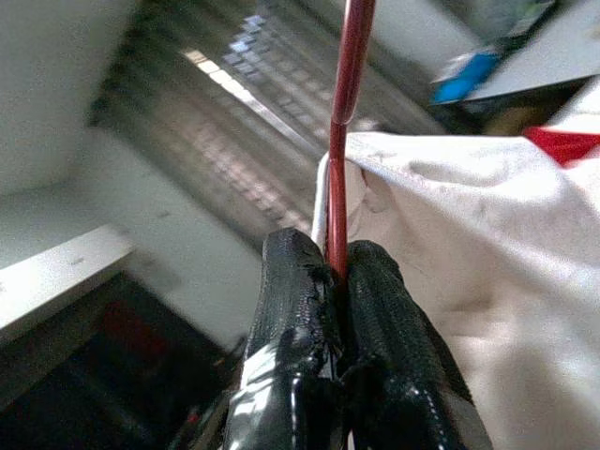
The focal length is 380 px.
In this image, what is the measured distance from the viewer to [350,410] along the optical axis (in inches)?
2.48

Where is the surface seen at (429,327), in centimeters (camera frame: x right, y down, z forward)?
(2.3, 1.9, 6.7)

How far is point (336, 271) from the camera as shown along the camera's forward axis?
78 mm

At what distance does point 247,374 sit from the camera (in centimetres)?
6.1

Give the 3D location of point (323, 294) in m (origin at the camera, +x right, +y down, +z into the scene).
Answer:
(0.004, 0.013, 0.067)

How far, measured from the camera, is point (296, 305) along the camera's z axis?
0.065m

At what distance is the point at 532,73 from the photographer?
0.888 m

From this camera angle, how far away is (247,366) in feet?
0.203

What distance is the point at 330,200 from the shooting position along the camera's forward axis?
0.087 m

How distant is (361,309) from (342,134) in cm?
3.7

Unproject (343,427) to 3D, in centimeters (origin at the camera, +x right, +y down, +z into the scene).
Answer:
(0.7, 3.4, 6.2)

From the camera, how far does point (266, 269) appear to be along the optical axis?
0.259ft

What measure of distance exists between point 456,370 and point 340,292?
0.079 ft

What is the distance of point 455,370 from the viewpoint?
63 mm
